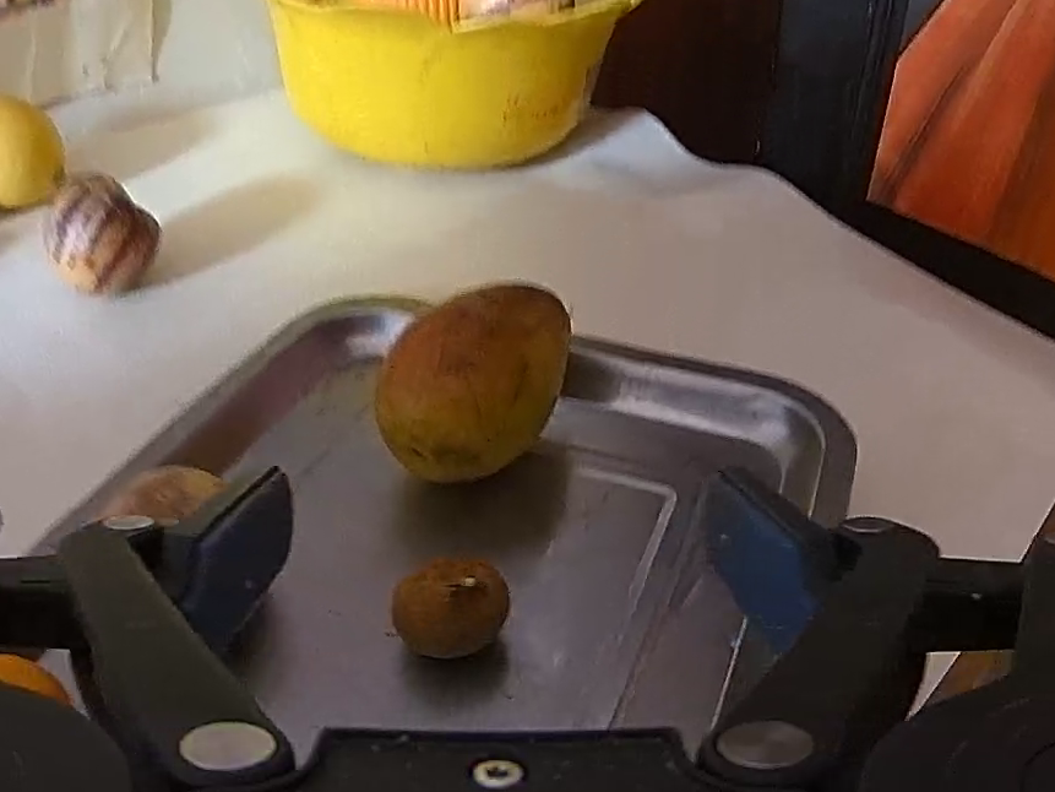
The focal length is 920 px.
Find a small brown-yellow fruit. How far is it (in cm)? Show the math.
Position in the image: (450, 608)
Edges: (391, 608), (509, 608)
Size in the image = 509 - 391 = 118 px
True size: about 2.9 cm
Distance from the camera = focal length * true size / size in the image = 920 * 2.9 / 118 = 22.6 cm
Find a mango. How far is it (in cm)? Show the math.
Position in the image: (471, 381)
Edges: (472, 291), (472, 479)
Size in the image = 479 - 291 = 188 px
True size: about 5.5 cm
Distance from the camera = focal length * true size / size in the image = 920 * 5.5 / 188 = 26.9 cm
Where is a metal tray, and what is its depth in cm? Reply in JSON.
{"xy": [626, 630], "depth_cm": 22.6}
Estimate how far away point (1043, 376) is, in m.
0.346
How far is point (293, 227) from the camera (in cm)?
41.0
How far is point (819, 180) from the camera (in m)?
0.716
